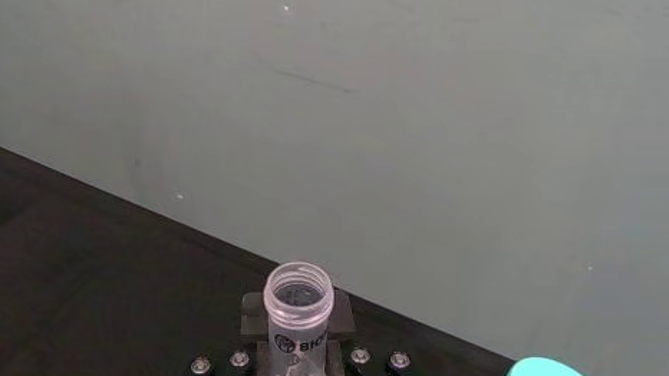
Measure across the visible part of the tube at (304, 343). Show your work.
Physical span ≈ 1.4 cm
Opposite edges: (270, 343), (325, 343)
Apparent span = 325 − 270 = 55 px
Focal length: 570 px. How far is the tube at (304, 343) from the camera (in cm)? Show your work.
Depth = focal length × physical span / apparent span = 570 × 1.4 / 55 = 14.5 cm
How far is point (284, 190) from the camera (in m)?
0.824
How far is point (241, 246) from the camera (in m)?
0.909
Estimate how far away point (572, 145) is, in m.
0.633
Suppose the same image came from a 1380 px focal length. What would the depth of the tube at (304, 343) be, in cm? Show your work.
Depth = focal length × physical span / apparent span = 1380 × 1.4 / 55 = 35.1 cm
